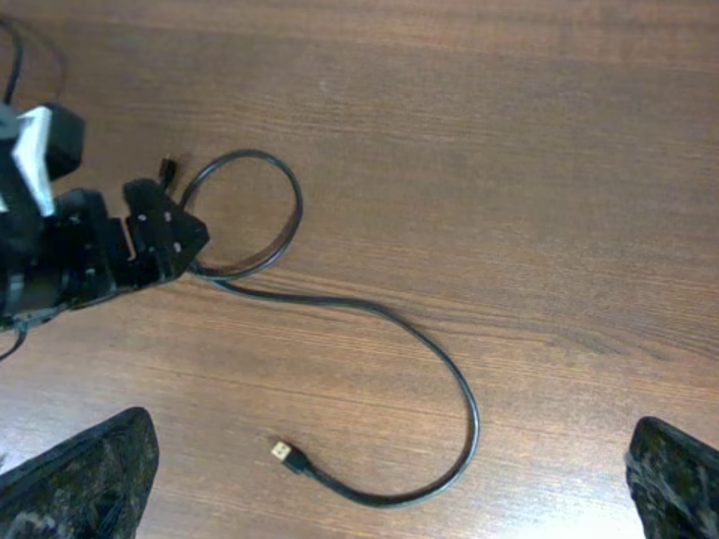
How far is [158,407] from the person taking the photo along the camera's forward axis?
0.450m

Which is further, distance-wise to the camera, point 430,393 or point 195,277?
point 195,277

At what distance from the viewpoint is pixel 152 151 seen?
0.490 metres

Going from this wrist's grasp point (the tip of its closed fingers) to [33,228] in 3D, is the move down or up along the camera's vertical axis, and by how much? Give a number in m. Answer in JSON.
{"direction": "up", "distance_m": 0.056}

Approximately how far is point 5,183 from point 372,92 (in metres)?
0.328

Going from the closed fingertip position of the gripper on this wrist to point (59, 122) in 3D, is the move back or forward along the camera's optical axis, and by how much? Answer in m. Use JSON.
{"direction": "forward", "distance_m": 0.227}

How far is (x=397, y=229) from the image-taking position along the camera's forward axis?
1.464ft

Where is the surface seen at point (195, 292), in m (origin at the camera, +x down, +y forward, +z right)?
(0.021, 0.462, -0.150)

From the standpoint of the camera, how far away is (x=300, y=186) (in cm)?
46.5

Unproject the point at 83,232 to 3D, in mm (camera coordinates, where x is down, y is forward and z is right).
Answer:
(-21, 292, -159)

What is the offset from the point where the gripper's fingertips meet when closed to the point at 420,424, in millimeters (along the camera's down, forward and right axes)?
(99, 323, 46)

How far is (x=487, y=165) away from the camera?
0.445 m

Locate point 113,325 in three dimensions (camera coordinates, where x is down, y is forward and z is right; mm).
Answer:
(52, 467, -227)

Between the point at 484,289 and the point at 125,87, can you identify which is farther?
the point at 125,87

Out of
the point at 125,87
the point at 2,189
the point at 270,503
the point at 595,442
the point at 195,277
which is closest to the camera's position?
the point at 2,189

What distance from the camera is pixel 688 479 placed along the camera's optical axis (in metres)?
0.073

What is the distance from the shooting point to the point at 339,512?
0.415 metres

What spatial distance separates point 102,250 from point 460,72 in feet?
1.145

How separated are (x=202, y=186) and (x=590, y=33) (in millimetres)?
403

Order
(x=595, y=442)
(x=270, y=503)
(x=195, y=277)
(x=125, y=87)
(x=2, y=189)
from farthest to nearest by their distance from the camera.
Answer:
(x=125, y=87)
(x=195, y=277)
(x=270, y=503)
(x=595, y=442)
(x=2, y=189)

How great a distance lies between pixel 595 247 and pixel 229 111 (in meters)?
0.370

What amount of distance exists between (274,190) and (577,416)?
339 millimetres

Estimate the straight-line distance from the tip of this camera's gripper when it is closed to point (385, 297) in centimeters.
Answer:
34.4

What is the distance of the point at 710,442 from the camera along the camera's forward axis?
383 mm

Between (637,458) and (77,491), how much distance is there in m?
0.096

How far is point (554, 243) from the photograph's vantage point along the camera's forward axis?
425 millimetres

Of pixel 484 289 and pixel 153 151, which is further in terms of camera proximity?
pixel 153 151
